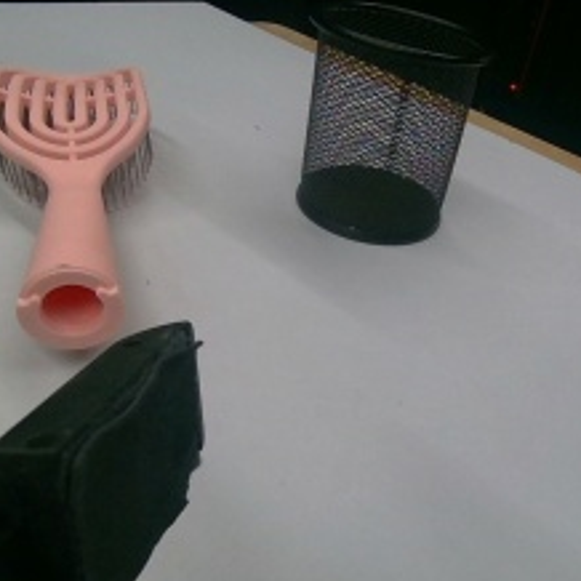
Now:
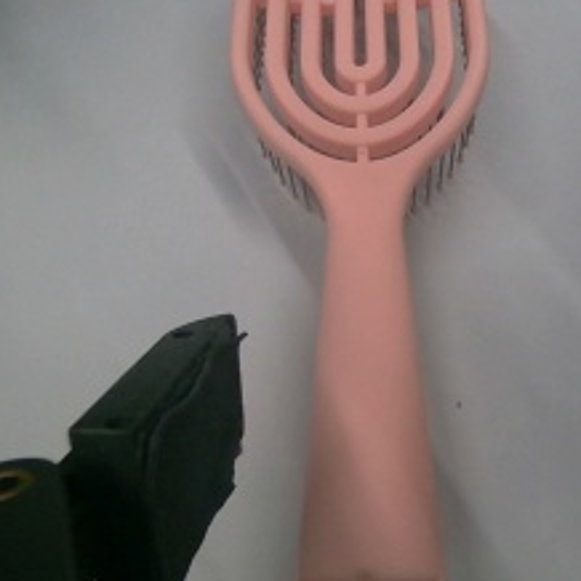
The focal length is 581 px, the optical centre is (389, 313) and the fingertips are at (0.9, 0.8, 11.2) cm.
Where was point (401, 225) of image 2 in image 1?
[100, 191]
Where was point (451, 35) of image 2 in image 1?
[127, 110]
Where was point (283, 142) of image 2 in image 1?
[18, 152]
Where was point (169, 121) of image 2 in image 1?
out of view
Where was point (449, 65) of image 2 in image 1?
[126, 118]
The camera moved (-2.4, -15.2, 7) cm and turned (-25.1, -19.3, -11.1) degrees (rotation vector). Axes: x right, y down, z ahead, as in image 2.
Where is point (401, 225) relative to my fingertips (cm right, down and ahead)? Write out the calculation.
Same point in image 1: (100, 191)
Lens distortion: small
With the camera's turn undone = (100, 191) rotated by (25.1, 19.3, 11.1) degrees = (338, -138)
Disparity in y = -138 - 225 = -363 px
Pixels from centre = -138 - 313 = -451 px
Depth = (focal length × move down - pixels from centre × move ahead) / disparity = (581 × (-15.2) - (-451) × 7) / (-363) = (-8831.2 - (-3157)) / (-363) = -5674.2 / (-363) = 15.6 cm
Right of the camera = (x - centre x) × depth / focal length = (401 - 389) × 15.6 / 581 = 0.3 cm
Down from the camera = (y - centre y) × depth / focal length = (225 - 313) × 15.6 / 581 = -2.4 cm
Offset = (right, down, depth) - fingertips = (0.3, -2.4, 15.6) - (0.9, 0.8, 11.2) = (-0.6, -3.2, 4.4) cm
Would closing now pinch that exact spot? no
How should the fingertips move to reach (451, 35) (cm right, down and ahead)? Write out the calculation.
Same point in image 1: (127, 110)
Lens distortion: small
With the camera's turn undone = (127, 110) rotated by (25.1, 19.3, 11.1) degrees = (375, -258)
Disparity in y = -258 - 35 = -293 px
Pixels from centre = -258 - 313 = -571 px
Depth = (focal length × move down - pixels from centre × move ahead) / disparity = (581 × (-15.2) - (-571) × 7) / (-293) = (-8831.2 - (-3997)) / (-293) = -4834.2 / (-293) = 16.5 cm
Right of the camera = (x - centre x) × depth / focal length = (451 - 389) × 16.5 / 581 = 1.8 cm
Down from the camera = (y - centre y) × depth / focal length = (35 - 313) × 16.5 / 581 = -7.9 cm
Offset = (right, down, depth) - fingertips = (1.8, -7.9, 16.5) - (0.9, 0.8, 11.2) = (0.9, -8.7, 5.3) cm
Would closing now pinch that exact spot? no
